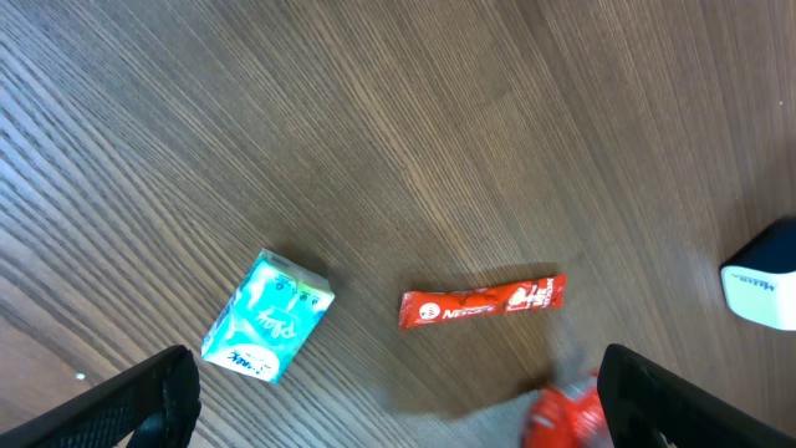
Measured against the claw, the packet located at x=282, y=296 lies left.
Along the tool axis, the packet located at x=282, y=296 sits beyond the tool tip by 0.129m.
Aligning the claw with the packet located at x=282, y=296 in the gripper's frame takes 0.070m to the left and 0.074m down.
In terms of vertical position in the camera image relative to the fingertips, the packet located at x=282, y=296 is further up.
